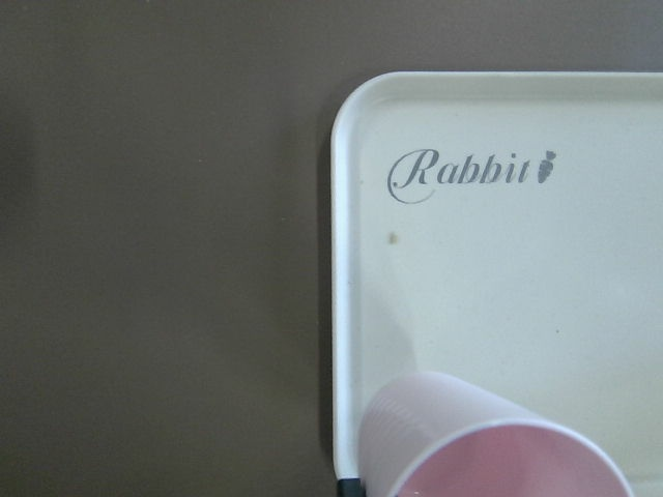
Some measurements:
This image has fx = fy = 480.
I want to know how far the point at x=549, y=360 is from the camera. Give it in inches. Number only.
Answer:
10.0
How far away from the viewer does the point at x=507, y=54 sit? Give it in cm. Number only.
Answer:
25.1
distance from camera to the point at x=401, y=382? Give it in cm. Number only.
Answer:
24.3
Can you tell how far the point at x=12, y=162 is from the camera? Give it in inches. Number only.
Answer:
9.3
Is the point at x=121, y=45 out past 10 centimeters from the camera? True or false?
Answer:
True.
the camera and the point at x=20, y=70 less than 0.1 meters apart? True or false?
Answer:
False.
